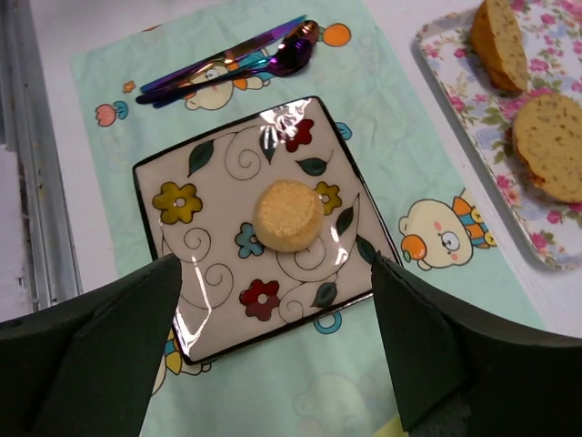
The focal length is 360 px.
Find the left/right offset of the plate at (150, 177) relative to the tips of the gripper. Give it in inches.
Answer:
The TCP must translate sideways to align with the plate at (150, 177), by 5.5 inches left.
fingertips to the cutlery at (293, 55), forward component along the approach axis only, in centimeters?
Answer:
The remaining forward travel before the fingers are even with the cutlery at (293, 55) is 30.7 centimeters.
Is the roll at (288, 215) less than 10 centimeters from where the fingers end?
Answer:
No
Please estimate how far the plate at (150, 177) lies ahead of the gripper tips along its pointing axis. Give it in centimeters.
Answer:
Ignoring sideways offset, the plate at (150, 177) is ahead of the fingertips along the gripper's pointing direction by 18.4 centimeters.
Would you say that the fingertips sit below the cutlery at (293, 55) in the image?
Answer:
Yes.
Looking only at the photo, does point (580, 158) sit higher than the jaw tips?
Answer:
Yes.
